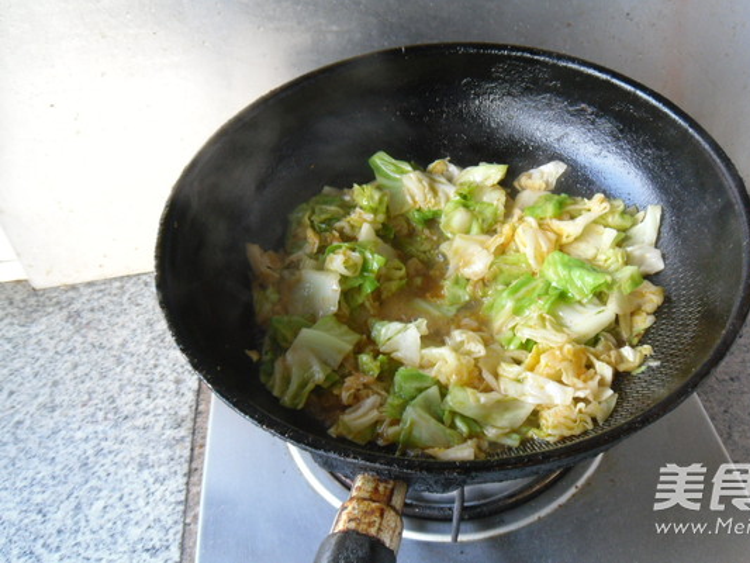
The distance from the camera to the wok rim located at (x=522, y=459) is 49.9 centimetres.
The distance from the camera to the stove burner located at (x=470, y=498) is 61.1 centimetres.
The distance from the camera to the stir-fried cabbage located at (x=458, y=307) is 65.6 centimetres.
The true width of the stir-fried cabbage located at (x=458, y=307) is 23.3 centimetres.
